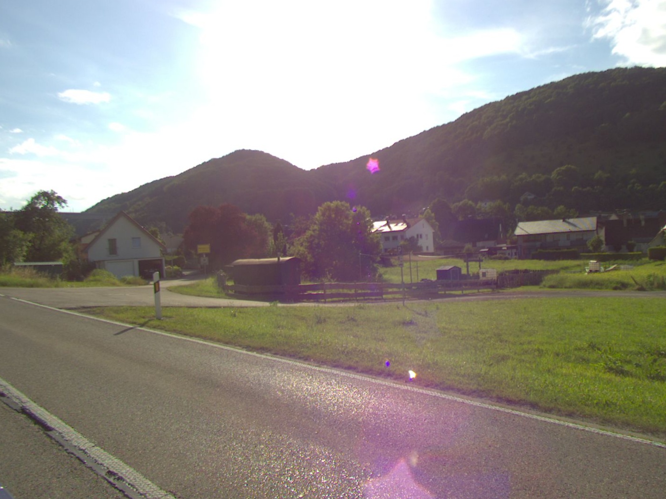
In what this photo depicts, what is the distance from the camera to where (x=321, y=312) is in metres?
16.3

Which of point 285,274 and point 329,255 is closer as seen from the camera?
point 285,274

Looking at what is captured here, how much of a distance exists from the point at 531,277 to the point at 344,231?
19.3m

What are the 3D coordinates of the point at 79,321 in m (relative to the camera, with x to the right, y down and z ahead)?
(-5.82, 1.62, 11.22)

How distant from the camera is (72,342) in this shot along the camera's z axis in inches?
329

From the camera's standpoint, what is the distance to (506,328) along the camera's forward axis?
1208 cm

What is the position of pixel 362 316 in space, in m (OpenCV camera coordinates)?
(0.96, 2.10, 15.03)

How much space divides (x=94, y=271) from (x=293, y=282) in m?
31.2

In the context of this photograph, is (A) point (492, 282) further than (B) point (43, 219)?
No

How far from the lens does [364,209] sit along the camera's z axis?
173ft

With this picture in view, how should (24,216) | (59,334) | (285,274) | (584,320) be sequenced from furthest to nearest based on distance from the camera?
1. (24,216)
2. (285,274)
3. (584,320)
4. (59,334)

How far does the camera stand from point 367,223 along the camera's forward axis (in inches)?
2136

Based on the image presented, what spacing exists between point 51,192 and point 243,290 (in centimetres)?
3247

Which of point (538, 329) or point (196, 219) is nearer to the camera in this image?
point (538, 329)

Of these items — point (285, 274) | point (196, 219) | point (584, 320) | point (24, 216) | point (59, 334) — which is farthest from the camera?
point (196, 219)

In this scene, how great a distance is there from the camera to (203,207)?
227 ft

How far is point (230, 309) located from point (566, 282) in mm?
29833

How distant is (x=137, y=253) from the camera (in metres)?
62.2

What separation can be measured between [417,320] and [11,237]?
38.2 metres

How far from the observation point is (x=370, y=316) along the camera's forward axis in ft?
48.9

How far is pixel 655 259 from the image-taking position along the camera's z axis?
65.5m

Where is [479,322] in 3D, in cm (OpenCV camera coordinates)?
(434, 209, 1363)

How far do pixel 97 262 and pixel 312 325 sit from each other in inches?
2170
